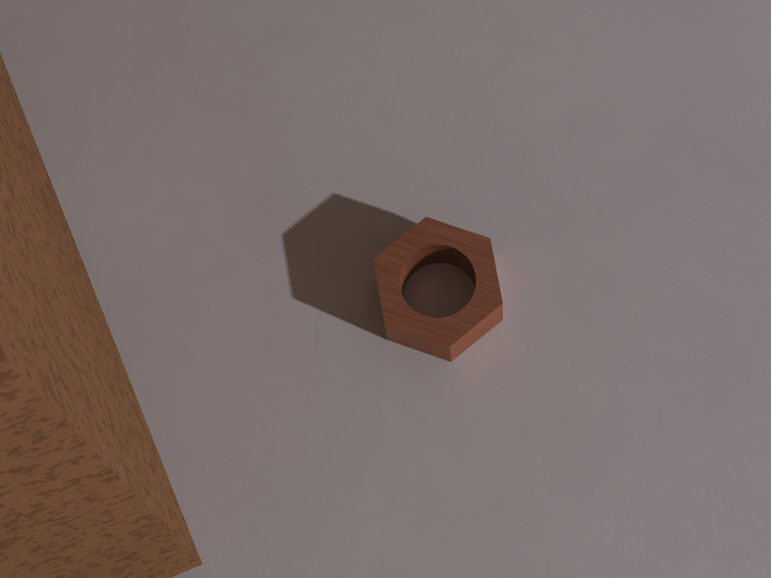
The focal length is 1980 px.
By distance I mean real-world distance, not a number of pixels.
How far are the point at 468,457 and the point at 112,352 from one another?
0.099 m

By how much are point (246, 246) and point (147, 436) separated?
64 millimetres

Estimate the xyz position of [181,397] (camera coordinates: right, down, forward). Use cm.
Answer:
(-5.6, 3.0, 54.3)

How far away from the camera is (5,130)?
48.6cm

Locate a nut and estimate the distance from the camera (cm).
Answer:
(424, 252), 53.8 cm

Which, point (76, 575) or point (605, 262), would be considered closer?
point (76, 575)

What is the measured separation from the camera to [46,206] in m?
0.513

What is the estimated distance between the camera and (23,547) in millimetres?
434

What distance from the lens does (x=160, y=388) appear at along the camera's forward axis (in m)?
0.544

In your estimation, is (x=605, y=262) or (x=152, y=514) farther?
(x=605, y=262)

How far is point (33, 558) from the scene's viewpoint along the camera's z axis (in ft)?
1.464

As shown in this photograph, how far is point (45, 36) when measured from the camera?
22.65 inches

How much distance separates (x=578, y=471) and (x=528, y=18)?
133 millimetres

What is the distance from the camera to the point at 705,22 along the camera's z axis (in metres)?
0.566

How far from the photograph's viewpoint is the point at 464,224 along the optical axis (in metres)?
0.552

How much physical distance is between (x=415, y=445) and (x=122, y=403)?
8.6 centimetres

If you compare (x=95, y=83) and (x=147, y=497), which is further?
(x=95, y=83)

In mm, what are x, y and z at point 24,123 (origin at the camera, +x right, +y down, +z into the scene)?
(-101, -47, 554)
